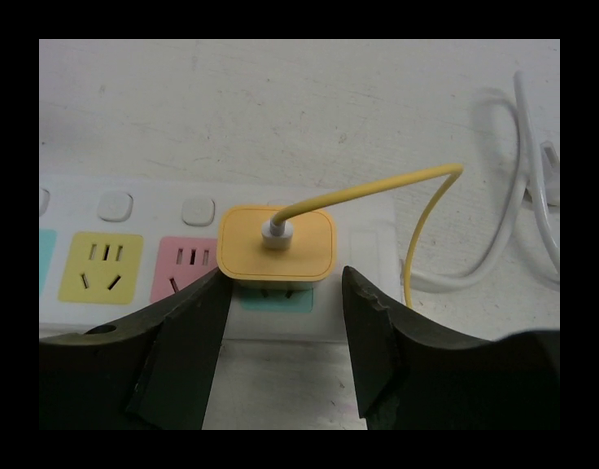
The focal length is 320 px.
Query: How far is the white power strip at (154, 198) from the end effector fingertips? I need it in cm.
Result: 7.8 centimetres
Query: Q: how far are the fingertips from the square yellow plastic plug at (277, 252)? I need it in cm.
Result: 4.0 centimetres
